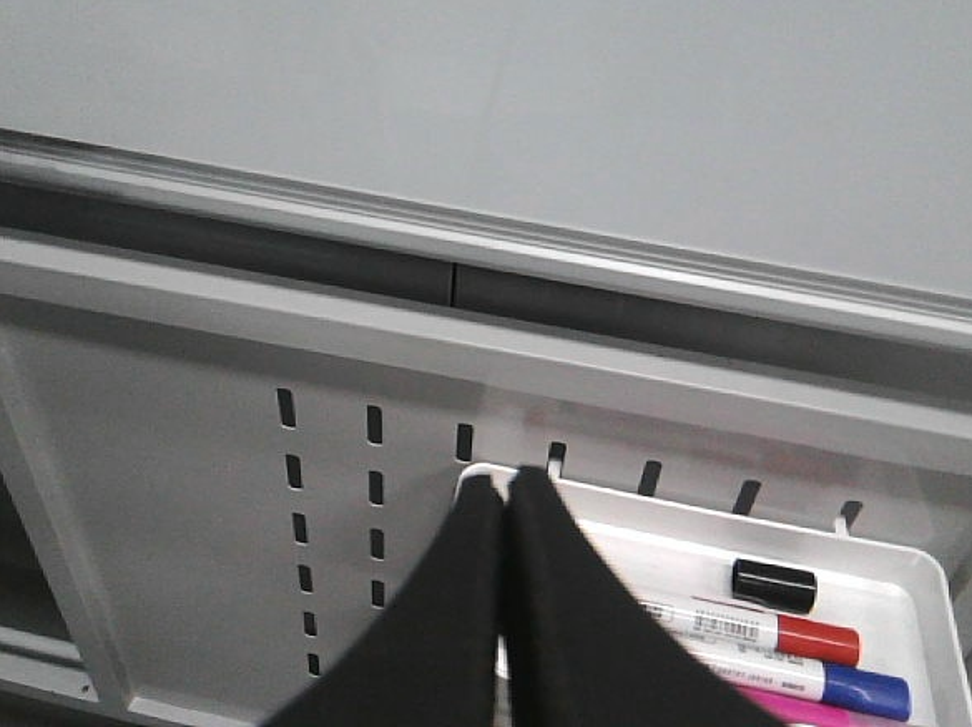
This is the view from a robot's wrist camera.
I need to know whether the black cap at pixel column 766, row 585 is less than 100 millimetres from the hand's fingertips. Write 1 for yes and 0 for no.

0

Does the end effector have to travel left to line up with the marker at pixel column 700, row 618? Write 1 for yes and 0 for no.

0

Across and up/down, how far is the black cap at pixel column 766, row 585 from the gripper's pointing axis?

Right 107 millimetres and down 152 millimetres.

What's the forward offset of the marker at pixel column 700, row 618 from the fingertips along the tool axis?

161 millimetres.

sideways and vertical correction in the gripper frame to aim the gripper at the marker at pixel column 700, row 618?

Right 77 millimetres and down 156 millimetres.

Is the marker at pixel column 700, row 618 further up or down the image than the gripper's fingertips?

Down.

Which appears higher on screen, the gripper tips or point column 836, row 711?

The gripper tips.

